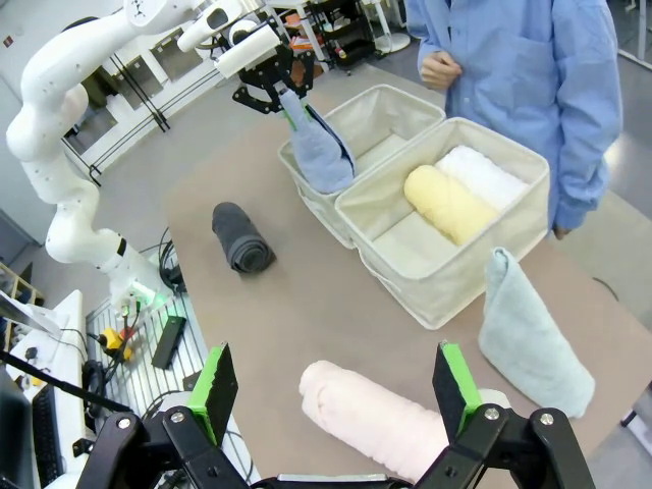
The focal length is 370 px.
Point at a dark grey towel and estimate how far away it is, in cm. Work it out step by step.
Pixel: (250, 255)
Endpoints: (223, 249), (255, 227)
Size in the image = √((255 - 223)² + (249 - 227)²) = 39 px
Real size ≈ 7.7 cm
Depth = focal length × real size / size in the image = 370 × 7.7 / 39 = 73.1 cm
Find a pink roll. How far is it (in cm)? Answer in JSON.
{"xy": [383, 425], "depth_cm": 41.7}
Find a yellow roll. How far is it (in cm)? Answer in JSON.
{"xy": [458, 213], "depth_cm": 55.2}
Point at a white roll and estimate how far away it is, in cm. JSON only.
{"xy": [467, 165], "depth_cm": 59.4}
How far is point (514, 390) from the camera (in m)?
0.441
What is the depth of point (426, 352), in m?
0.524
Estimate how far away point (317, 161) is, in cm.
55.3
